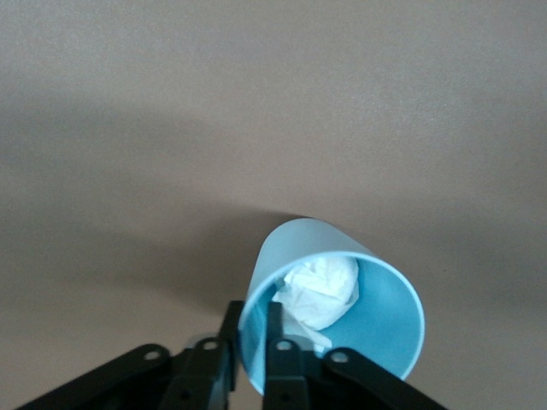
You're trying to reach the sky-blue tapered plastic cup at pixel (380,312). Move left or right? right
